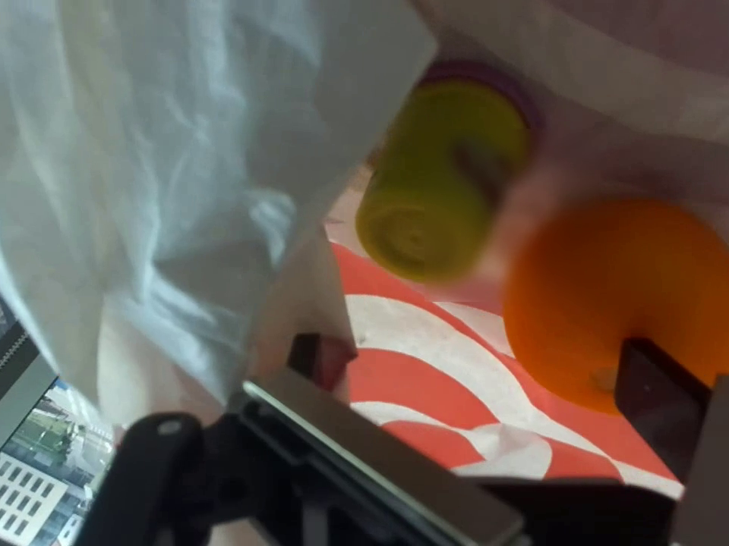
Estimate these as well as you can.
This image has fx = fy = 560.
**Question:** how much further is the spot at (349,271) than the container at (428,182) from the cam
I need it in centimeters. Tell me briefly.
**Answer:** Just about 9.9 cm.

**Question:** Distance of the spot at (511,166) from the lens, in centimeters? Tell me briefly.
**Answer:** Roughly 16.4 cm from the viewpoint.

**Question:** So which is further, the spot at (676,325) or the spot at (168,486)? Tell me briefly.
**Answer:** The spot at (676,325) is further away.

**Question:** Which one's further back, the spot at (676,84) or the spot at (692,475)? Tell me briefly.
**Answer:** That would be the spot at (676,84).

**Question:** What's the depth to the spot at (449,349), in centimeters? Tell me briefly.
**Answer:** Close to 27.9 cm.

